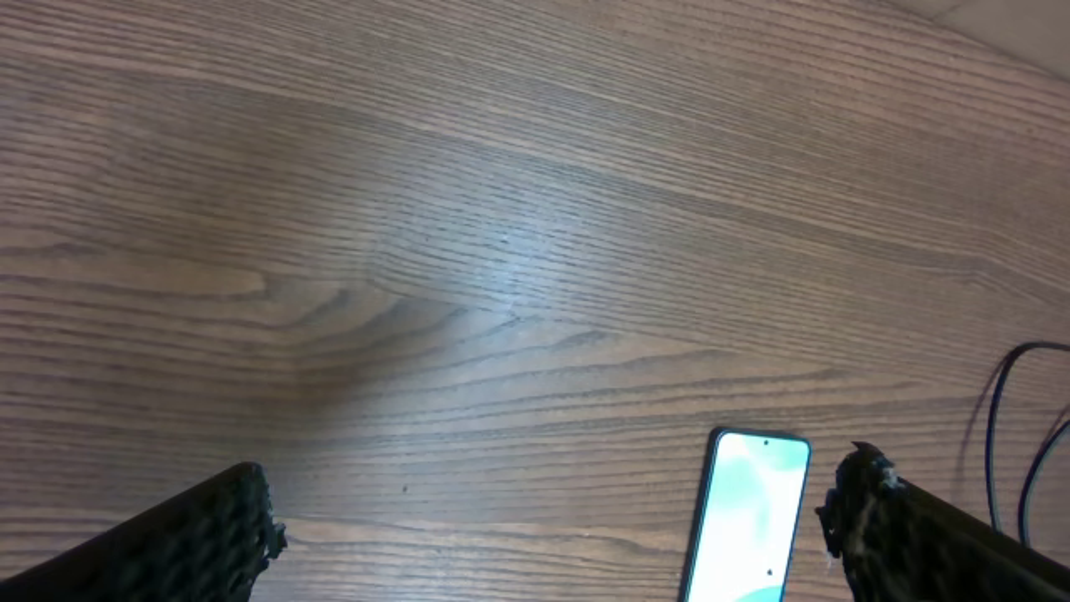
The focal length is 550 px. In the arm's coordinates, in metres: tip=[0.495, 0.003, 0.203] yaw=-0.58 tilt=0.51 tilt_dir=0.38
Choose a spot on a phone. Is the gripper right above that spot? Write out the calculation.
Phone: at (756, 469)
Going straight down, the gripper lands at: (417, 349)
Gap right in the picture ≈ 0.215 m
Gap up in the picture ≈ -0.084 m
Picture right, in the arm's axes = (cos(yaw), sin(yaw)) = (cos(-0.58), sin(-0.58)) = (0.836, -0.548)
Picture up, in the arm's axes = (-sin(yaw), cos(yaw)) = (0.548, 0.836)
Move = gap right × picture right + gap up × picture up = 0.215 × (0.836, -0.548) + (-0.084) × (0.548, 0.836) = (0.134, -0.188) m
Target = tip + move = (0.495, 0.003) + (0.134, -0.188) = (0.629, -0.185) m
Distance to move = √(0.134² + (-0.188)²) = 0.231 m
Lined up (within 0.02 m)? 0.231 ≥ 0.02, so no
